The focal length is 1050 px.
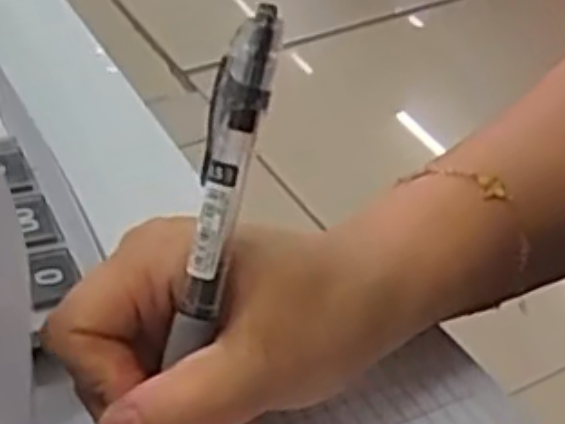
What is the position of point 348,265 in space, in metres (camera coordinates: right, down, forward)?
(0.018, 0.015, 0.295)

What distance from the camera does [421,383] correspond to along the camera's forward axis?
1.092 feet

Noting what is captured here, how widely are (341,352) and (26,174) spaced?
0.145 metres

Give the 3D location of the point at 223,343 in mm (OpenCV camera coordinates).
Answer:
(-15, 33, 266)

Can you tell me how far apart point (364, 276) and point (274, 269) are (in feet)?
0.096

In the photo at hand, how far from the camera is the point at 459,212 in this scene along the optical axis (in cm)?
32.1

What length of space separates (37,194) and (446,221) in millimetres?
142

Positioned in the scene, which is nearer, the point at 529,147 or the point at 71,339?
the point at 71,339

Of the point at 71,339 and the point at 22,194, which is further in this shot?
the point at 22,194

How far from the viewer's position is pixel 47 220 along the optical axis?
355mm

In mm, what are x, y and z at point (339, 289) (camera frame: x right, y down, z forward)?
(15, 21, 287)

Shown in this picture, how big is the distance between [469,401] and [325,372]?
6.9cm

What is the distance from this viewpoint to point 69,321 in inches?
10.59

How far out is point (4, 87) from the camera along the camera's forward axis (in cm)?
40.8

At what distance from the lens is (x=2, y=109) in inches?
15.65

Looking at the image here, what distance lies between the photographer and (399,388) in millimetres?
330

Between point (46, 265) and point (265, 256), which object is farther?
point (46, 265)

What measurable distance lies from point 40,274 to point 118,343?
0.232 ft

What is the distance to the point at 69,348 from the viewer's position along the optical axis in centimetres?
26.9

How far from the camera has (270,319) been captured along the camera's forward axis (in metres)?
0.272

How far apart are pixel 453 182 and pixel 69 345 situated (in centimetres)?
13.3
